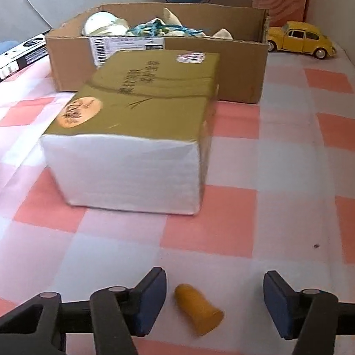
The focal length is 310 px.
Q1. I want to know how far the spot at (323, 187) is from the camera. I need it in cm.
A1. Estimated at 20.7 cm.

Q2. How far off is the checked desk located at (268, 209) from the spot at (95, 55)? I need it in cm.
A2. It's about 22.2 cm.

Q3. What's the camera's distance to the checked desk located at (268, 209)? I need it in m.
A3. Its depth is about 0.197 m.

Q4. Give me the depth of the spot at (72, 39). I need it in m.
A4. Close to 0.282 m.

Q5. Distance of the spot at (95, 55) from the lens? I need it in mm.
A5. The depth is 290 mm.

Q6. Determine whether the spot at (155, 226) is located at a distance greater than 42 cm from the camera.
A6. no

